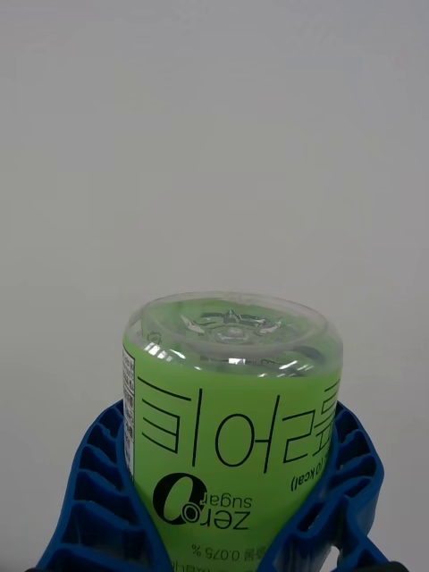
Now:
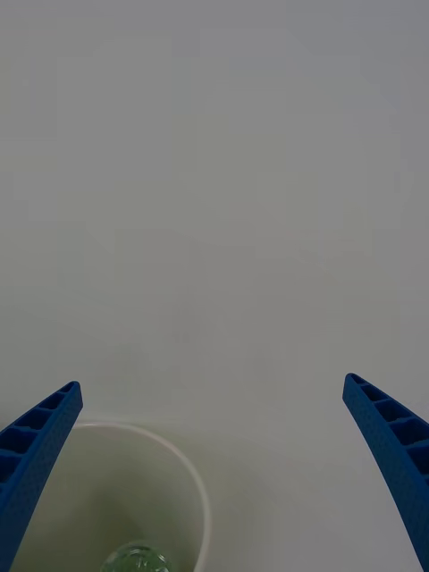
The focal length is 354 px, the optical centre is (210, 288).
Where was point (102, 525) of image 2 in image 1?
out of view
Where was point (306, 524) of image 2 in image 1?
out of view
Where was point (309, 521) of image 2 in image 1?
out of view
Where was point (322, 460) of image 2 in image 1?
out of view
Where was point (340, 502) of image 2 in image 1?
out of view
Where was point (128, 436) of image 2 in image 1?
out of view
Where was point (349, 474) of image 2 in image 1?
out of view
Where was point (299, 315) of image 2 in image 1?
out of view
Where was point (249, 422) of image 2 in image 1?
out of view
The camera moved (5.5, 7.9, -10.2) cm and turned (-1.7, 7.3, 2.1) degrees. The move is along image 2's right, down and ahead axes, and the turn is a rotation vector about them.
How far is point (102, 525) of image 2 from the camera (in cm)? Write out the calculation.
Match in image 1: out of view, so can't triangulate
Estimated depth ≈ 36.5 cm
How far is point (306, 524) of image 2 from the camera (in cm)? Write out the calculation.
Match in image 1: out of view, so can't triangulate
Estimated depth ≈ 40.2 cm
